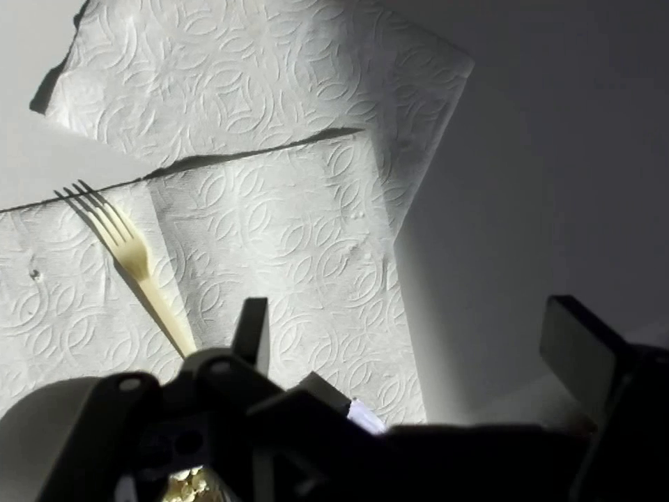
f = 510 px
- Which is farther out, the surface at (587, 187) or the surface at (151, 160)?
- the surface at (587, 187)
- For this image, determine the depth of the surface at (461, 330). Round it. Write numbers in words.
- forty-seven centimetres
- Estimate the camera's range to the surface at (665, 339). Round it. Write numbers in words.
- fifty-three centimetres
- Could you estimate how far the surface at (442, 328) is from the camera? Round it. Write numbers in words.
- forty-seven centimetres
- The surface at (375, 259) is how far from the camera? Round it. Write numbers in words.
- forty-three centimetres
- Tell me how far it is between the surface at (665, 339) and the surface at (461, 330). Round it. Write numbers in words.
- twenty-three centimetres
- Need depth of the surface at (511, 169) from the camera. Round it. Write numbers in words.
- forty-five centimetres
